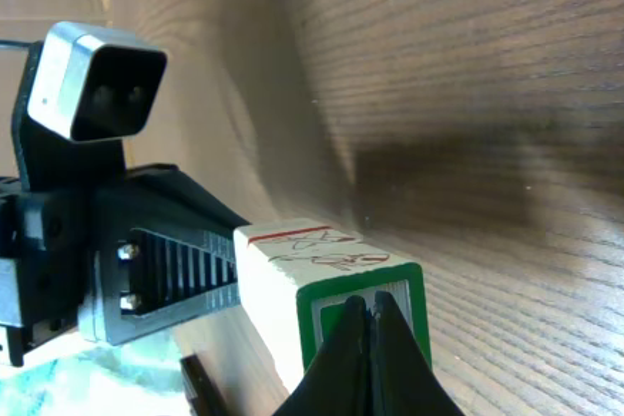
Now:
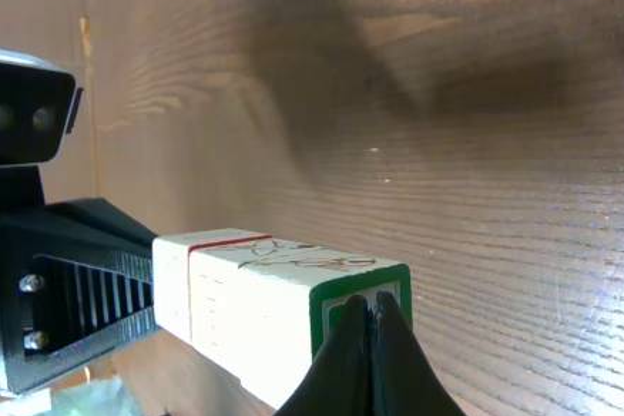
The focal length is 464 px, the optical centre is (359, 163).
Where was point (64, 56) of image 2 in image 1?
[84, 9]
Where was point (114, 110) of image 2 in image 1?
hidden
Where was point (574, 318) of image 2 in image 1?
[504, 307]
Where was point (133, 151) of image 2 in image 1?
hidden
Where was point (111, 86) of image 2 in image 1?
hidden
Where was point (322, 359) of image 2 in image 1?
on the gripper
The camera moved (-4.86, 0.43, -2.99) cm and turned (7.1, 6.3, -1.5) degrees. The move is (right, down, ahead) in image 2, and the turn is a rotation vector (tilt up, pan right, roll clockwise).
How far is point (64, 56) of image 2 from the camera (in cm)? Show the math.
Match in image 1: (84, 9)
Lens distortion: small
Without the rotation = (84, 9) rotated by (-7.1, -6.3, 1.5) degrees = (25, 54)
Parallax in x = 25 - 64 = -39 px
Pixels from centre = 25 - 359 = -334 px
Depth = (focal length · move right - pixels from centre · move ahead) / parallax = (464 · (-4.86) - (-334) · (-2.99)) / (-39) = (-2255.04 - 998.66) / (-39) = -3253.7 / (-39) = 83.4 cm
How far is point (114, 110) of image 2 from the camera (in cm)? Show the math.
Match in image 1: hidden, so can't triangulate
Depth by eye ≈ 70.4 cm
